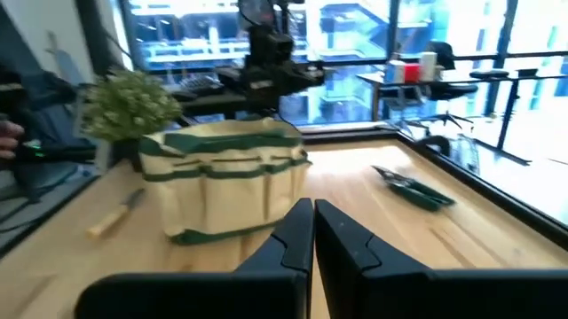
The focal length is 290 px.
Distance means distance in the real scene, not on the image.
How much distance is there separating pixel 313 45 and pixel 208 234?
3.721m

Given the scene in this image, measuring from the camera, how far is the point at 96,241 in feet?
1.320

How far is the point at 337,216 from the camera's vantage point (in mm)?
87

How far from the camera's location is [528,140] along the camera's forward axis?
312.3cm

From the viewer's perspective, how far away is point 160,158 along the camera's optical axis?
336 millimetres

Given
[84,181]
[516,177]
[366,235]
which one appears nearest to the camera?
[366,235]

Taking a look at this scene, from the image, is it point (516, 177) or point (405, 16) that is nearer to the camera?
point (516, 177)

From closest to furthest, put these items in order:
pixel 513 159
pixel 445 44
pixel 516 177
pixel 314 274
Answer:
1. pixel 314 274
2. pixel 516 177
3. pixel 513 159
4. pixel 445 44

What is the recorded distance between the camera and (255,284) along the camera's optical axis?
0.035 meters

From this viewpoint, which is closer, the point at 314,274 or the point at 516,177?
the point at 314,274

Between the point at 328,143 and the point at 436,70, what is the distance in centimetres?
197.1

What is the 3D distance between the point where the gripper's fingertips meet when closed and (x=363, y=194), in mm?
420

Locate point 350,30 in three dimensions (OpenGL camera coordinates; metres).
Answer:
(0.770, 1.660, -3.667)

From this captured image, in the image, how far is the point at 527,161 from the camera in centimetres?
268.0

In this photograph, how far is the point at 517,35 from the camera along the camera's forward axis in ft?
12.091

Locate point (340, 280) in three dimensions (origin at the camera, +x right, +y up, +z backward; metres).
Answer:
(0.012, -0.030, -0.071)

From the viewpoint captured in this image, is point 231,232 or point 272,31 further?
point 272,31

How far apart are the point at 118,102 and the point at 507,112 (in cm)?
347.0

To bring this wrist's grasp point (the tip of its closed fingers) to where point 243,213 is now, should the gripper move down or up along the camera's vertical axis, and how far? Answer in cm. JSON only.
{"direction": "down", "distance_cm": 5.1}

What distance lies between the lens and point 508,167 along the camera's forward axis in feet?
8.518

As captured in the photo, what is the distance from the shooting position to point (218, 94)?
3.867 ft

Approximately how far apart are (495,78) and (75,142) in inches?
115.91

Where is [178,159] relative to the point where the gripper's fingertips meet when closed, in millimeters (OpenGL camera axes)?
(-142, 19, -232)

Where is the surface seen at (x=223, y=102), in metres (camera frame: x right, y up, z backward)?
(-0.259, 0.225, -1.116)

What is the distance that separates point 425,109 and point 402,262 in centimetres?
383.9

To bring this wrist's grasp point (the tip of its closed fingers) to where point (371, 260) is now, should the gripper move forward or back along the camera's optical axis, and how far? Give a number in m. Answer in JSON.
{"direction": "back", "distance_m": 0.048}

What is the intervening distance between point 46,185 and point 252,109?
47.5 centimetres
